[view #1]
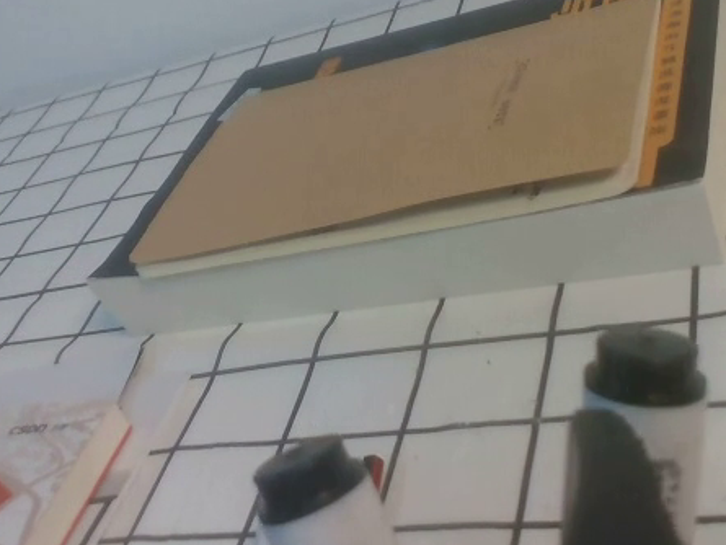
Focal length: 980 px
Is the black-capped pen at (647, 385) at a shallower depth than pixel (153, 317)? Yes.
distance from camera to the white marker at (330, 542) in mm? Approximately 123 mm.
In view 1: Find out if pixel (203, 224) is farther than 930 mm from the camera No.
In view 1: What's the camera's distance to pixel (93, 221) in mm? Approximately 577 mm.
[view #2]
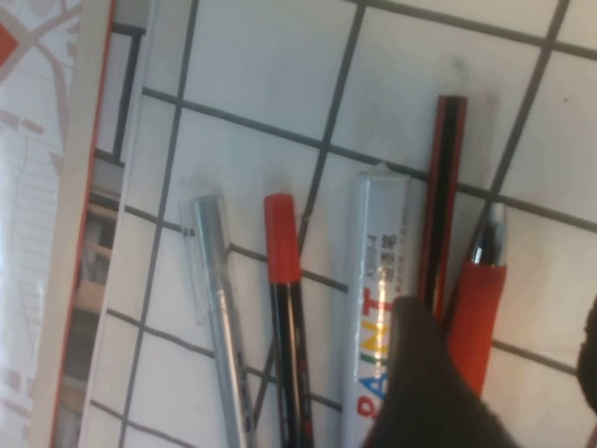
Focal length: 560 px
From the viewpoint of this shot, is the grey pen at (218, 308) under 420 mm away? Yes.
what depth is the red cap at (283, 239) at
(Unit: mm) Approximately 167 mm.
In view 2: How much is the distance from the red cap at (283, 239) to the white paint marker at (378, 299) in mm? Approximately 33 mm.
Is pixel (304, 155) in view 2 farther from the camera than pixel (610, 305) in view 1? No.
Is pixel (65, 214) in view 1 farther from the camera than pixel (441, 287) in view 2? Yes.
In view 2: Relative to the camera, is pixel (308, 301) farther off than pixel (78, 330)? No.
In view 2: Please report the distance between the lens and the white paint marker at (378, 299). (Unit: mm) Approximately 155 mm.
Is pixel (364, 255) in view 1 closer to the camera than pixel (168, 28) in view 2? No.
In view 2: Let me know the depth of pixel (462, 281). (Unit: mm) Approximately 155 mm.
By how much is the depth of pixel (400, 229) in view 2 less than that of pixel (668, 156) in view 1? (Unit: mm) 180 mm.
